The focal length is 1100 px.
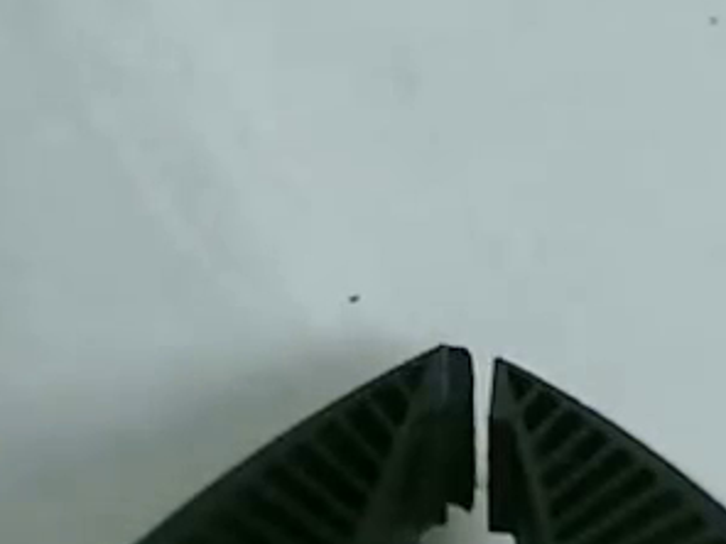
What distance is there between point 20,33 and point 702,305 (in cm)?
8.9

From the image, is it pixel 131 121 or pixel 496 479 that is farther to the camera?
pixel 131 121

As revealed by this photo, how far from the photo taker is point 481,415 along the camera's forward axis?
134 millimetres

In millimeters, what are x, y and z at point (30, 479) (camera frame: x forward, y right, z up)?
(141, -39, -25)

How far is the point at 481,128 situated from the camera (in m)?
0.135

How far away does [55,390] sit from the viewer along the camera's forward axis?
14.1 centimetres

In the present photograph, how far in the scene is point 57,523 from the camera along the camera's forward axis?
14.1 cm

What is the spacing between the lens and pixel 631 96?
5.22 inches

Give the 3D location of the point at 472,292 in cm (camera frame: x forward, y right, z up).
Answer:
(13.5, 1.3, -0.3)

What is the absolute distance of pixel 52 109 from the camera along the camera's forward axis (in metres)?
0.141

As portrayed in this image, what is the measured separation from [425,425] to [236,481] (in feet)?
0.067

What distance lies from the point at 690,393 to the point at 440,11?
0.185 ft

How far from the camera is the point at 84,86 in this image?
140 mm

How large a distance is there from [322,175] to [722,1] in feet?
0.177

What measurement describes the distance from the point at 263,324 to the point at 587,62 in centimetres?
5.1

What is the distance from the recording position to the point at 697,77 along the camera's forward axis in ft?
0.432

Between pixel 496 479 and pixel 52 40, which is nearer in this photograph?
pixel 496 479

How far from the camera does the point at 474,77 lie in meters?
0.135

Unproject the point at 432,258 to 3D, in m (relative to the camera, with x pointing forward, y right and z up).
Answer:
(0.135, 0.008, 0.002)
